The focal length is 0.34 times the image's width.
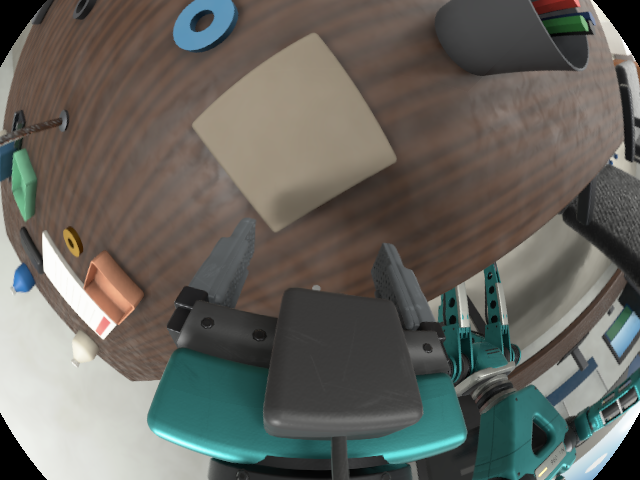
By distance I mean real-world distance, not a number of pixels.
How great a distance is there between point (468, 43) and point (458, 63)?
0.115 ft

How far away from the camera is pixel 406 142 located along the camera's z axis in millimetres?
166

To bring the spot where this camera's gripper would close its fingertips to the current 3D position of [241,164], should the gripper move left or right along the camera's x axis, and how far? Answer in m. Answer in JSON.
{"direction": "left", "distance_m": 0.063}

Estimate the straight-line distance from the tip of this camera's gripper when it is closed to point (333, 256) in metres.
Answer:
0.07

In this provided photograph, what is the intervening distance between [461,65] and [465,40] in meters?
0.04

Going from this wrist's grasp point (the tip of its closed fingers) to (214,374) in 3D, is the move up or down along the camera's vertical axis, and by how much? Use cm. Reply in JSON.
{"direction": "down", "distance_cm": 3.1}

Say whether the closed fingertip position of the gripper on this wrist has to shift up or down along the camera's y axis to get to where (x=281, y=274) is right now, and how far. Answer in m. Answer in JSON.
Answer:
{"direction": "down", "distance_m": 0.033}

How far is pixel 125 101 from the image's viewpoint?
0.427 ft

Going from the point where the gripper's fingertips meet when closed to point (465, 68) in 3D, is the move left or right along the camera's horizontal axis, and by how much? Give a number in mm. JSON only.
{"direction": "right", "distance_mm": 131}

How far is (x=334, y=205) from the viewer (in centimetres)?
19.6

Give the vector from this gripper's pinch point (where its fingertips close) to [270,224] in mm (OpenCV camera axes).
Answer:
(-43, -19, 37)

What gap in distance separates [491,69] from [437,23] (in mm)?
60

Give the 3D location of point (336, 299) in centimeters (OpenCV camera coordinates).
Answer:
(0.4, 1.5, 5.4)

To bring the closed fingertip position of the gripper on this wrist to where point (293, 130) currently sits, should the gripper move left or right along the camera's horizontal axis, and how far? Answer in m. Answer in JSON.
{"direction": "left", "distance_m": 0.019}

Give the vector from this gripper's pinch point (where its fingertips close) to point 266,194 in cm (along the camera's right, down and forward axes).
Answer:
(-4.4, -4.4, 2.3)

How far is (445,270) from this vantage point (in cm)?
23.7

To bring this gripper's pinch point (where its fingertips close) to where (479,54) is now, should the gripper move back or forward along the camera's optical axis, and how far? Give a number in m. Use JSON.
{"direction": "back", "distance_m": 0.069}

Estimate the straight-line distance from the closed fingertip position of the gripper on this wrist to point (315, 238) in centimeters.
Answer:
5.6

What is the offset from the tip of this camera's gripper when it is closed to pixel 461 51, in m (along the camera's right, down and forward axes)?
(0.115, -0.156, -0.056)

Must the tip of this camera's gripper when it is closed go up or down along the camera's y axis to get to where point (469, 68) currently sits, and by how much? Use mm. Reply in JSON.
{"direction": "up", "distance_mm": 154}
